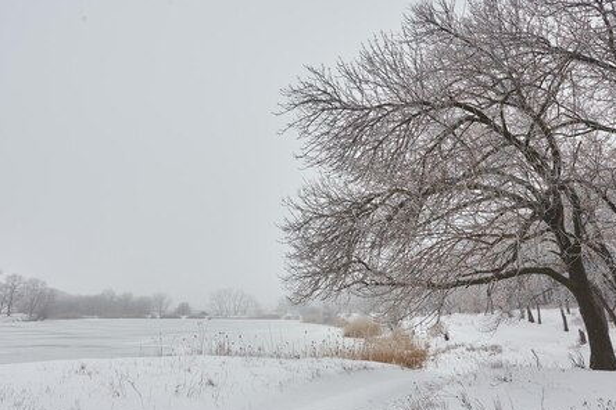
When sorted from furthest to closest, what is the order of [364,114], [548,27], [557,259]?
[557,259], [364,114], [548,27]

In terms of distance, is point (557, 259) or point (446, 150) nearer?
point (446, 150)

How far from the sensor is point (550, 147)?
767 centimetres

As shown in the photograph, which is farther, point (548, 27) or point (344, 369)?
point (344, 369)

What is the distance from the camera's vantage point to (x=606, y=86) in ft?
19.2

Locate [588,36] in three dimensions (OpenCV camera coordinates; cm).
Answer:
(373, -222, 543)

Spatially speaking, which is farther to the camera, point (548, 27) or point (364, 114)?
point (364, 114)

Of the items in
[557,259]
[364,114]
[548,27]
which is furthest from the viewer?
[557,259]

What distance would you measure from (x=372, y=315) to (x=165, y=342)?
15408mm

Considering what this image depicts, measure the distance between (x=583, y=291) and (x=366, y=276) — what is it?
4.77m

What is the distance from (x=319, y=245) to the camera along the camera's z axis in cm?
893

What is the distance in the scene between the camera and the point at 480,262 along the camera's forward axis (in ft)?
27.8

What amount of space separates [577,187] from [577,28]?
3.99 metres

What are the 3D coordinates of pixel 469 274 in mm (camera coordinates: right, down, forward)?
(3449, 1502, 8430)

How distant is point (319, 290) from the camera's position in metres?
9.63

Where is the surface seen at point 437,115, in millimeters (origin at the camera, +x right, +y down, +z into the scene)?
(2371, -1613, 7400)

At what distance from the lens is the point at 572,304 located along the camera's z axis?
18.8m

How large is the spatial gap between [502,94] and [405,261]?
3.59 metres

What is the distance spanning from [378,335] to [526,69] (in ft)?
57.9

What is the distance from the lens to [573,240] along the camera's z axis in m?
7.92

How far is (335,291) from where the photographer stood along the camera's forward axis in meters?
9.72

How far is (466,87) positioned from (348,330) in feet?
76.9

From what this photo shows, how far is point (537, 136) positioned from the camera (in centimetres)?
772
